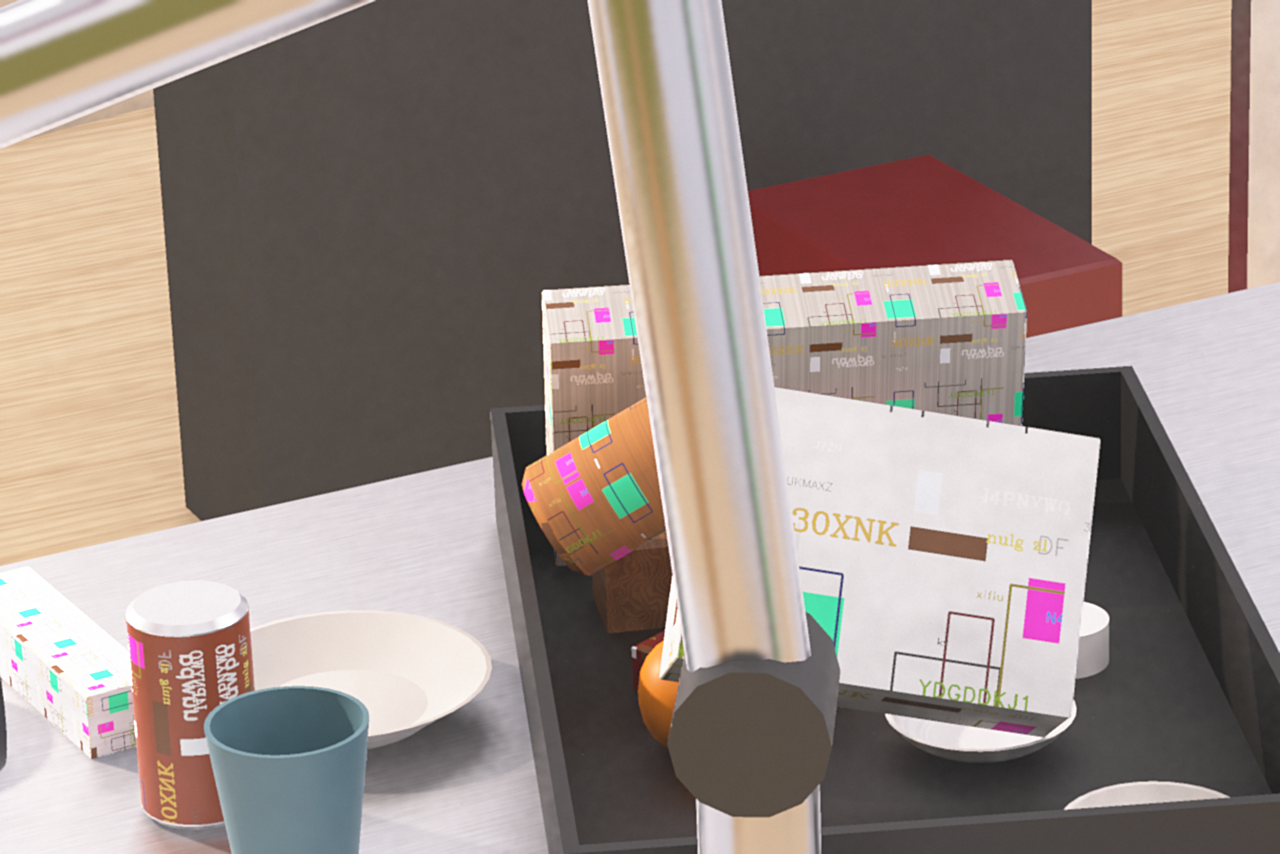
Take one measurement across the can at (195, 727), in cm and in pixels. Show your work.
Actual size ≈ 13.4 cm
Edges: (185, 581), (203, 829)
Size in the image = √((203 - 185)² + (829 - 581)²) = 249 px
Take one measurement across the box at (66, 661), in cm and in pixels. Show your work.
Actual size ≈ 5.8 cm
Edges: (30, 702), (98, 626)
Size in the image = √((98 - 30)² + (702 - 626)²) = 102 px
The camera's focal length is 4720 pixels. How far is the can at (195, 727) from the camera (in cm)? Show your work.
Depth = focal length · actual size / size in the image = 4720 · 13.4 / 249 = 254.0 cm
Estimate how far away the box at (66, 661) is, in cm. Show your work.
Depth = focal length · actual size / size in the image = 4720 · 5.8 / 102 = 268.4 cm
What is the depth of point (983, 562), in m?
2.527
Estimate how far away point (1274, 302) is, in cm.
323.8
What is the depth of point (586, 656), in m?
2.740
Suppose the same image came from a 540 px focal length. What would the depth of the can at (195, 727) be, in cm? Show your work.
Depth = focal length · actual size / size in the image = 540 · 13.4 / 249 = 29.1 cm
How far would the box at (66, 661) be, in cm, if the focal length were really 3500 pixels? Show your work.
Depth = focal length · actual size / size in the image = 3500 · 5.8 / 102 = 199.0 cm
